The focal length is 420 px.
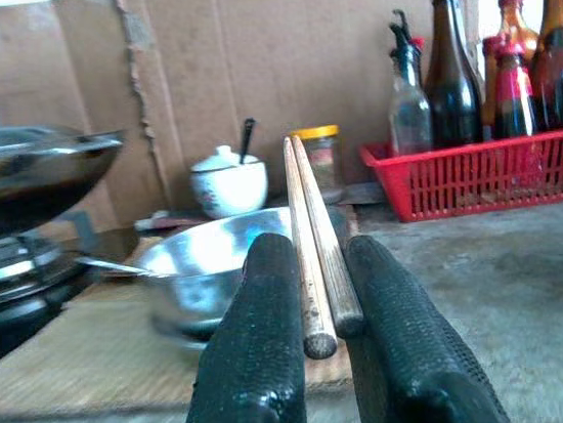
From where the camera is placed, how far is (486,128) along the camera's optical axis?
50.6 centimetres

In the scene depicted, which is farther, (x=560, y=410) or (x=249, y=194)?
(x=249, y=194)

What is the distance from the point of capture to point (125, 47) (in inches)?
27.86

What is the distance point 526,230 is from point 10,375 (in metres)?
0.450

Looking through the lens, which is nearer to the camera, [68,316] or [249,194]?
[68,316]

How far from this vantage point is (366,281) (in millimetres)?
81

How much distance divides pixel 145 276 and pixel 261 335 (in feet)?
0.680

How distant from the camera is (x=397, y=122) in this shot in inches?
19.98

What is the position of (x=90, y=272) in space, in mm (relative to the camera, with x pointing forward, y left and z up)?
(521, 240, -77)

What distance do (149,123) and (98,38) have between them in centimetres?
16.4

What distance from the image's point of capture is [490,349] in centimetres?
23.4

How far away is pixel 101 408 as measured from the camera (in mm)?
234

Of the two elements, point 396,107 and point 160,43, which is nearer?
point 396,107

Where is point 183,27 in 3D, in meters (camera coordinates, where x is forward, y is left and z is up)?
(0.686, 0.161, 0.304)

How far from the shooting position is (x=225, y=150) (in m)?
0.656

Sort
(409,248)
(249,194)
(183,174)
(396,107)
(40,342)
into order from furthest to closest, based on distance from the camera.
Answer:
(183,174)
(249,194)
(396,107)
(409,248)
(40,342)

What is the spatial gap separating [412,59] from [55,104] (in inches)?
23.92

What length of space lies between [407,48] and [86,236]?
497 millimetres

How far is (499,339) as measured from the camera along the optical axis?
0.241m

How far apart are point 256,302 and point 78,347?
0.300 metres

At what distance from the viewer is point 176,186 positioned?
2.480ft

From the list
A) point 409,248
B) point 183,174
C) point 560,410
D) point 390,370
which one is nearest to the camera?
point 390,370

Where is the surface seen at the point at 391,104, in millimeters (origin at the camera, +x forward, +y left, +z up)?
(513, -135, 131)
